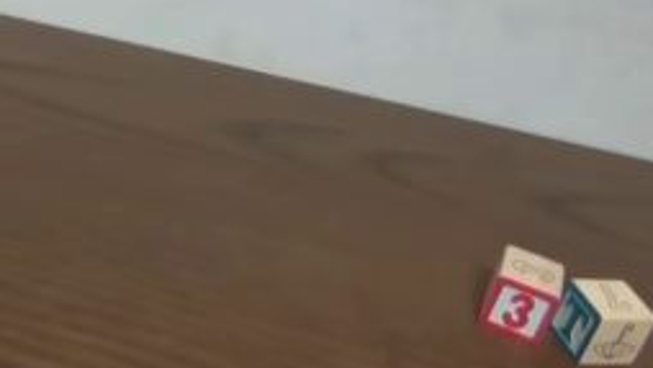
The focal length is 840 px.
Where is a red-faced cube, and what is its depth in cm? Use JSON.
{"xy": [528, 281], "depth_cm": 39.1}
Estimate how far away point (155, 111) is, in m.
0.535
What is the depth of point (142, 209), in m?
0.440
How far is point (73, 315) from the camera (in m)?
0.361
